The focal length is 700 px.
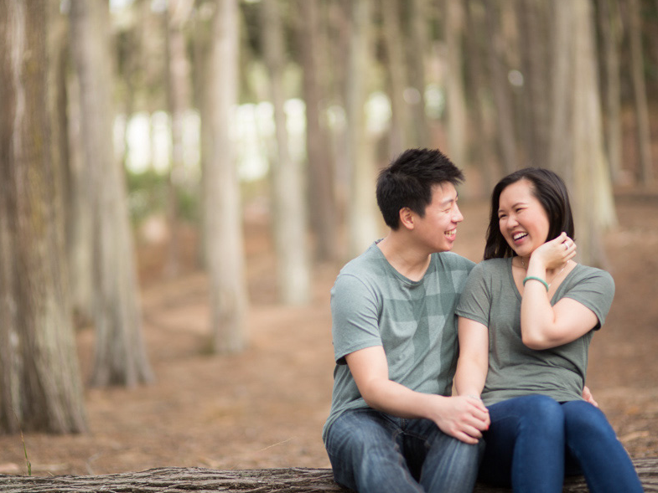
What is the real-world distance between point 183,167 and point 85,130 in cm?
1140

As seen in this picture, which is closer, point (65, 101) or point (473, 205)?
point (65, 101)

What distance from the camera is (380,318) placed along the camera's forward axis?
9.64ft

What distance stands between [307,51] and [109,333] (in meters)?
8.17

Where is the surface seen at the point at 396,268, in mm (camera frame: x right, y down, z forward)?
(292, 94, 3022)

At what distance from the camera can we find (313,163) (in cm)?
1603

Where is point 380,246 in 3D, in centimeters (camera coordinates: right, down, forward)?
(23, 0, 309)

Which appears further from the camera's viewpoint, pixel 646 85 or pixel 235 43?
pixel 646 85

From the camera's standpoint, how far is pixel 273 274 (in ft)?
55.4

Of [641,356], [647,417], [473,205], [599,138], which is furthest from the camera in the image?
[473,205]

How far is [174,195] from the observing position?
18.1 m

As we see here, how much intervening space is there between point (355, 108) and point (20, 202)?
9.36 metres

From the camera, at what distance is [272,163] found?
549 inches

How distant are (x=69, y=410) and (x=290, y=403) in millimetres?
2814

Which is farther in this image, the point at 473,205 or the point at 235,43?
the point at 473,205

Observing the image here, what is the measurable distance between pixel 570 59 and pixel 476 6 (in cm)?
1535

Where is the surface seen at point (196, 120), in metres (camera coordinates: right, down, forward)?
(-4.97, -4.75, 26.17)

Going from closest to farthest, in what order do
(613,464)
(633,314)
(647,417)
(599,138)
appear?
(613,464)
(647,417)
(633,314)
(599,138)

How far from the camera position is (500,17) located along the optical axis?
22.0 m

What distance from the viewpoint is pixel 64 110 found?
13.5m

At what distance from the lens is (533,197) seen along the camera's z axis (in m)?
2.95

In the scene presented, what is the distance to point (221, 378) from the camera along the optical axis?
31.5ft

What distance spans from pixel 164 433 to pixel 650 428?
4.45 metres
